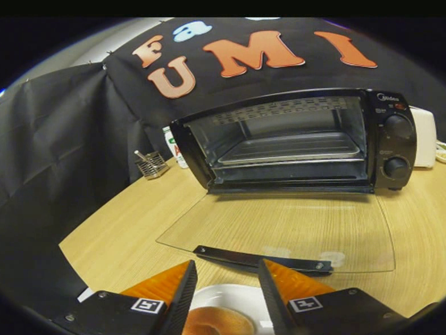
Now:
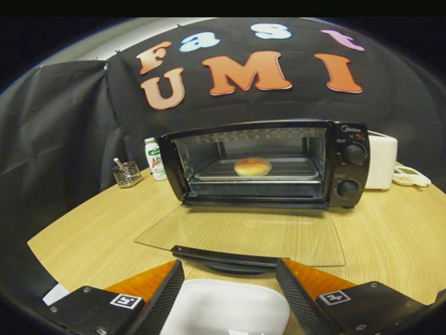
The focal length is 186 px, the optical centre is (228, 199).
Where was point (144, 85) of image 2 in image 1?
[150, 77]
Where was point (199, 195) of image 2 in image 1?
[226, 181]
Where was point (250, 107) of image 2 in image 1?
[268, 85]
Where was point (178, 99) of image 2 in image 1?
[191, 86]
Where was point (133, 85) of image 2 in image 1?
[140, 78]
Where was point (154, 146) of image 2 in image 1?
[171, 134]
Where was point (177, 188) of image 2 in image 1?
[200, 176]
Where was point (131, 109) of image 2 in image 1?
[145, 101]
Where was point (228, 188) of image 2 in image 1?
[258, 171]
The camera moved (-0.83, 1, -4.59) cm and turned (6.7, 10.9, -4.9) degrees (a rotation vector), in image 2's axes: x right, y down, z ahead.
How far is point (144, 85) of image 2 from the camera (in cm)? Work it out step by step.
In image 1: (150, 77)
Lens distortion: too large to triangulate
Depth: about 83.0 cm
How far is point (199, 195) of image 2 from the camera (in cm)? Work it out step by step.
In image 1: (226, 181)
Lens distortion: small
Corrected for the turn = (226, 181) rotated by (-6.7, -10.9, 4.9) degrees = (191, 201)
Parallax in x = 191 - 199 = -8 px, too small to triangulate
Depth: about 40.9 cm
